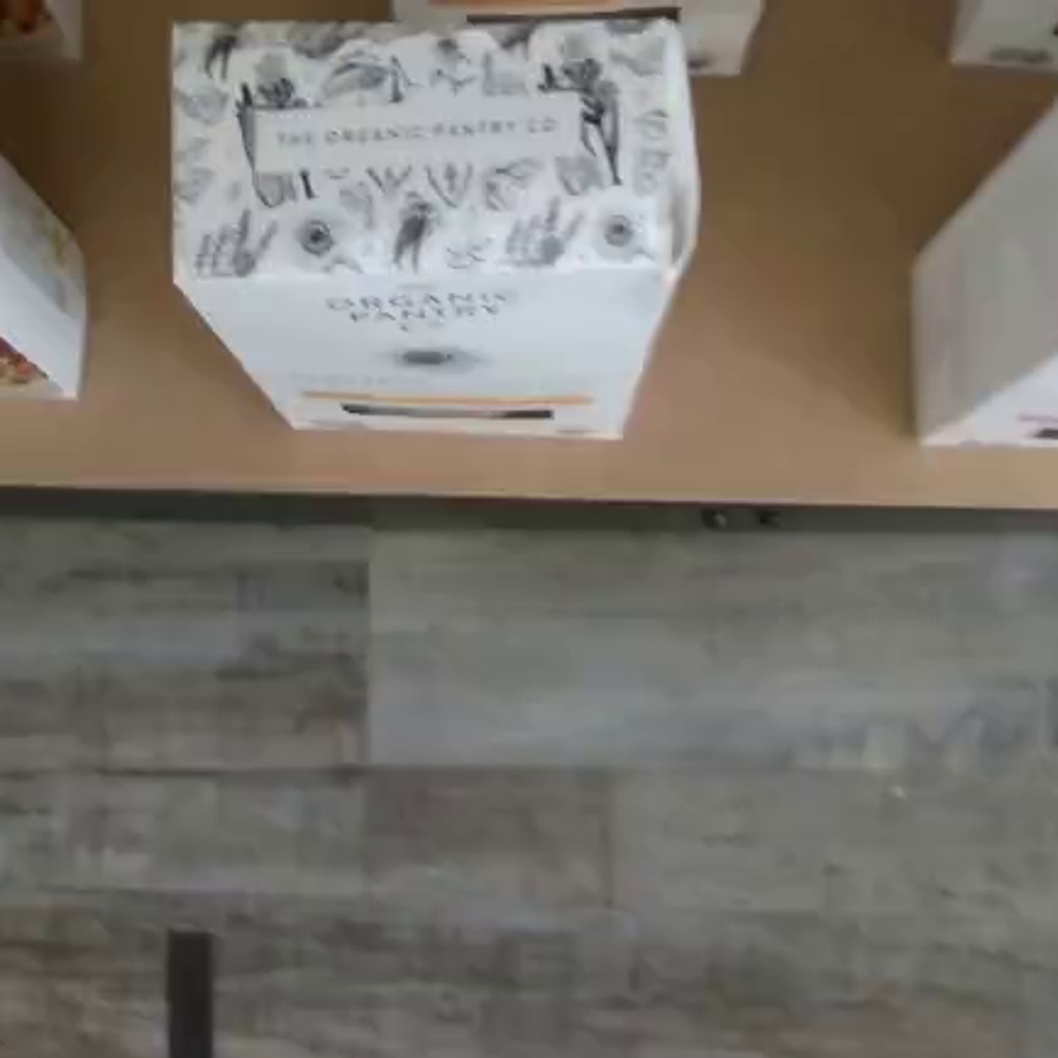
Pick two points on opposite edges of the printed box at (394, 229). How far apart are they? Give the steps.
Actual size ≈ 12.3 cm
Edges: (174, 229), (695, 229)
Apparent size = 695 − 174 = 521 px
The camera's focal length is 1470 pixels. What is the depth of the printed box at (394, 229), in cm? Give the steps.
Depth = focal length × actual size ÷ apparent size = 1470 × 12.3 ÷ 521 = 34.7 cm
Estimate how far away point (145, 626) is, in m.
0.61
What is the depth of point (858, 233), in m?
0.52
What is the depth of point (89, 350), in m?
0.54
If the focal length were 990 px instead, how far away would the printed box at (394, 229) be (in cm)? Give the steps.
Depth = focal length × actual size ÷ apparent size = 990 × 12.3 ÷ 521 = 23.4 cm
